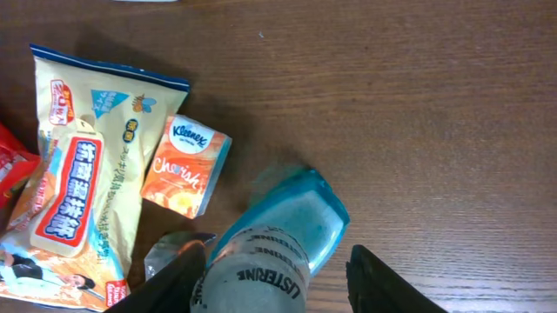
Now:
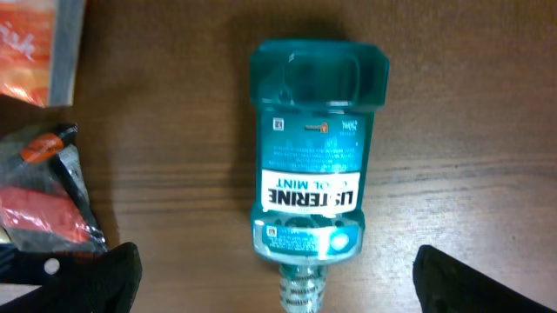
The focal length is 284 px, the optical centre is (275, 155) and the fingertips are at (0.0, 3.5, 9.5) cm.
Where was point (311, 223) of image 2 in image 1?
out of view
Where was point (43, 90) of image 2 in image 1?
[195, 207]
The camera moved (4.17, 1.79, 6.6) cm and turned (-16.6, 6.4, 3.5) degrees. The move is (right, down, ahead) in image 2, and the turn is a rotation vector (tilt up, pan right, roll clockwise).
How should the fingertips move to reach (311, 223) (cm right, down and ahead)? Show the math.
Match in image 1: out of view, so can't triangulate
Estimated depth ≈ 16.6 cm
Right of the camera = (x - centre x) · depth / focal length = (311 - 275) · 16.6 / 284 = 2.1 cm
Down from the camera = (y - centre y) · depth / focal length = (223 - 155) · 16.6 / 284 = 4.0 cm
Offset = (right, down, depth) - fingertips = (2.1, 4.0, 16.6) - (0.0, 3.5, 9.5) = (2.1, 0.5, 7.1) cm
Between the fingers? no
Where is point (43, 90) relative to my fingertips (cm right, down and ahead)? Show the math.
Match in image 1: (195, 207)
Lens distortion: small
Corrected for the turn = (195, 207) rotated by (16.6, -6.4, -3.5) degrees = (162, 130)
Disparity in x = 162 - 43 = 119 px
Pixels from centre = 162 - 275 = -113 px
Depth = (focal length · move right - pixels from centre · move ahead) / disparity = (284 · 4.17 - (-113) · 6.6) / 119 = (1184.28 - (-745.8)) / 119 = 1930.08 / 119 = 16.2 cm
Right of the camera ≈ -13.5 cm
Down from the camera ≈ -3.8 cm
Offset = (right, down, depth) - fingertips = (-13.5, -3.8, 16.2) - (0.0, 3.5, 9.5) = (-13.5, -7.3, 6.7) cm
Between the fingers? no
